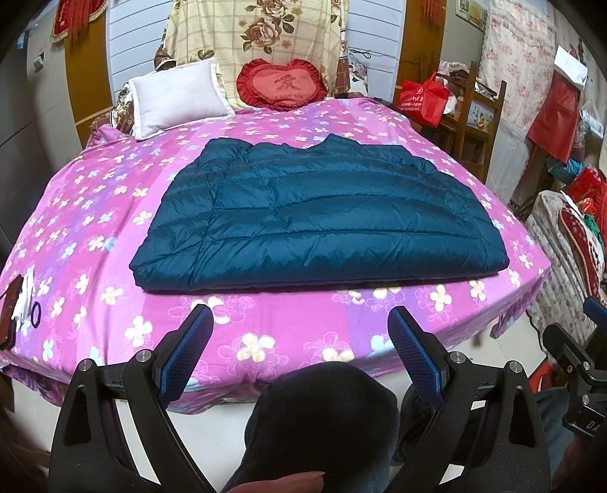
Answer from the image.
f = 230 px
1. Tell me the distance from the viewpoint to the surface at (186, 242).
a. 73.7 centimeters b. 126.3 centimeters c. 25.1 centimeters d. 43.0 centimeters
c
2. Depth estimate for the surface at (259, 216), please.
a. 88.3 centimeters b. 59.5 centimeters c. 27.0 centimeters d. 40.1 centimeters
c
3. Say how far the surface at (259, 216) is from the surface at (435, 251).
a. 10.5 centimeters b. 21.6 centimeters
b
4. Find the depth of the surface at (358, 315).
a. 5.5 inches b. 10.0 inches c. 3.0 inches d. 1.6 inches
b
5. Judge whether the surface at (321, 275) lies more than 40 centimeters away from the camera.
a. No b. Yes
a
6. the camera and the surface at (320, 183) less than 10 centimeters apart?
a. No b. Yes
a
